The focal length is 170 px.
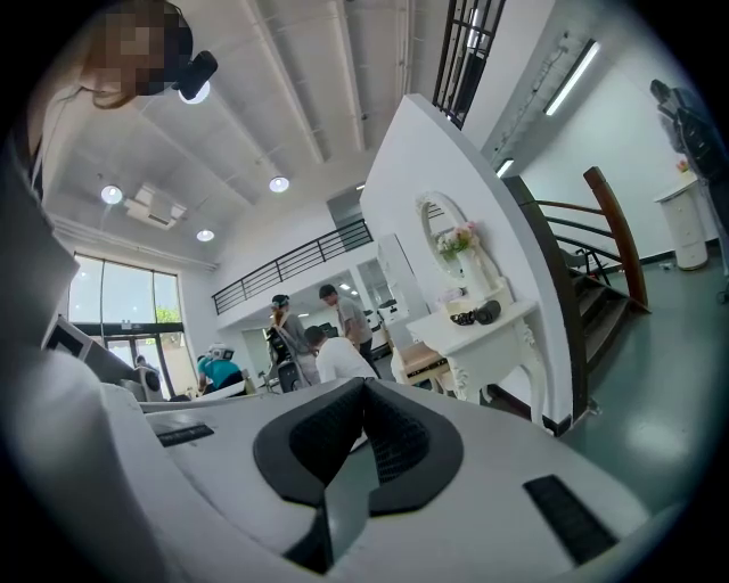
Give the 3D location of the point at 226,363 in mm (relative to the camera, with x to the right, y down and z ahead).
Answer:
(-2168, 1144, 2123)

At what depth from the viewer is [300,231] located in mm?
4946

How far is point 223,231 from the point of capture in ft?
17.048

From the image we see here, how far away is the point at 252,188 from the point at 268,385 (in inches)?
219.04

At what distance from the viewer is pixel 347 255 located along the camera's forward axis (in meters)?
4.747

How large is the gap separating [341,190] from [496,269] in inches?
212.88

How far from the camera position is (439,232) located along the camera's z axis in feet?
3.817

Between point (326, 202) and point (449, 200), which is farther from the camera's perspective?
point (326, 202)

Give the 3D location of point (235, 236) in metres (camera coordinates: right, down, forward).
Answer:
(-4.645, -1.945, 5.129)

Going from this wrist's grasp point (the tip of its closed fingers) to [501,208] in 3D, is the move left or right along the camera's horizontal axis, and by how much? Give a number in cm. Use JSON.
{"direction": "right", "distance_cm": 55.9}

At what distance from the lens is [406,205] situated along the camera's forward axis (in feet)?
4.916

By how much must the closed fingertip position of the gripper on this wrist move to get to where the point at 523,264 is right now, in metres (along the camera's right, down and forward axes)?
(0.647, -0.158, 0.439)

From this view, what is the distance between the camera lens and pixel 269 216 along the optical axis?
504.5 centimetres

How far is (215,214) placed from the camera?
4.396m

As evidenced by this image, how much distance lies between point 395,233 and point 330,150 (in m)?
4.630

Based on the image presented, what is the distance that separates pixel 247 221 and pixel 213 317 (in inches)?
139.97

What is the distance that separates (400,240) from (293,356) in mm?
1933

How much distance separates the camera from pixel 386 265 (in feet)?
8.564

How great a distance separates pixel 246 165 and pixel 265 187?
104.0 centimetres

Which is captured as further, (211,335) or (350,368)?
(211,335)

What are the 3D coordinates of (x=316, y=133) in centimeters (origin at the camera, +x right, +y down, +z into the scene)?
(-140.0, -448.2, 378.5)

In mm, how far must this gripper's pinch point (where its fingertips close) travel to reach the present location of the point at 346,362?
1417

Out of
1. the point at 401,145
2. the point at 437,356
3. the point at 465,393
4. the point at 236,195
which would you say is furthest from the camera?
the point at 236,195

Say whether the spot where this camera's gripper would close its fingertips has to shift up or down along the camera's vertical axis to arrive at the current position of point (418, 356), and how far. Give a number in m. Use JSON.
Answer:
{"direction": "down", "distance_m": 0.348}

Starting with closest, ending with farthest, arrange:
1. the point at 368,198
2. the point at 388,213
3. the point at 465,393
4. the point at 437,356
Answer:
the point at 465,393 < the point at 437,356 < the point at 388,213 < the point at 368,198

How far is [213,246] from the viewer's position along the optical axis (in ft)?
17.059

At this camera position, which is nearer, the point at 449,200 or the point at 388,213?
the point at 449,200
